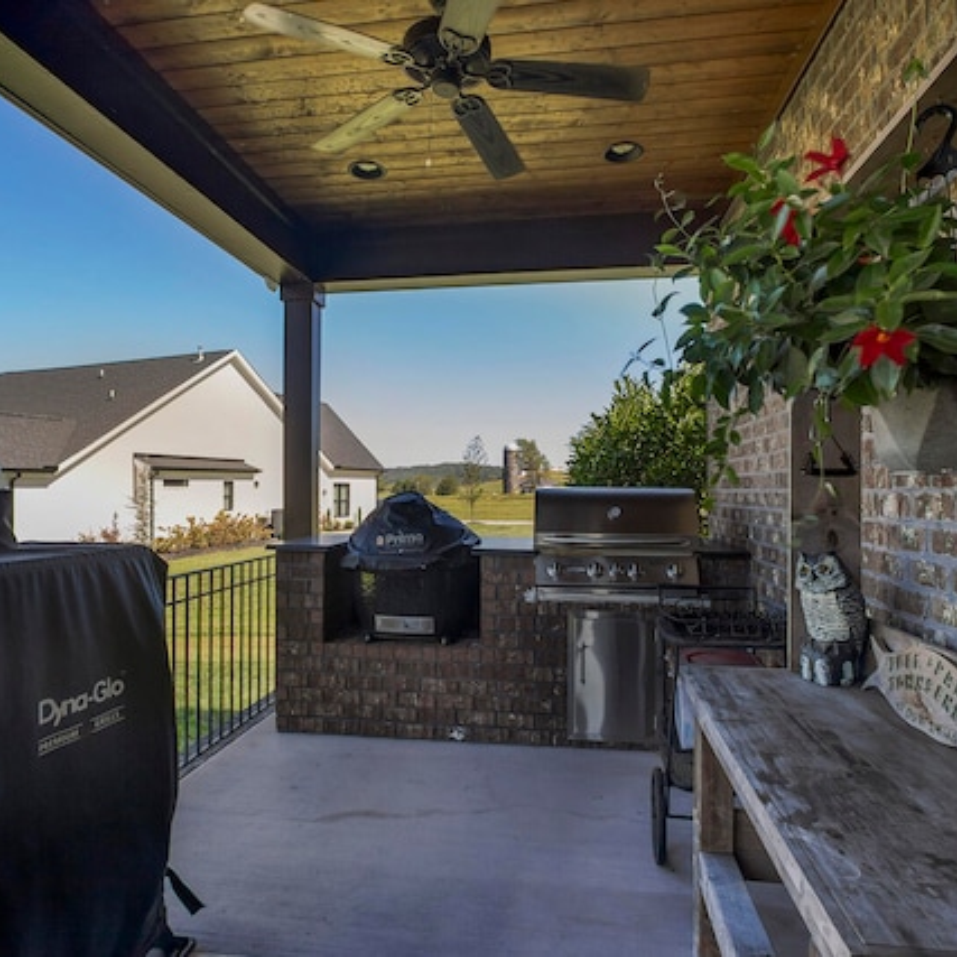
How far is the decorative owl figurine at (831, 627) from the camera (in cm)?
138.3
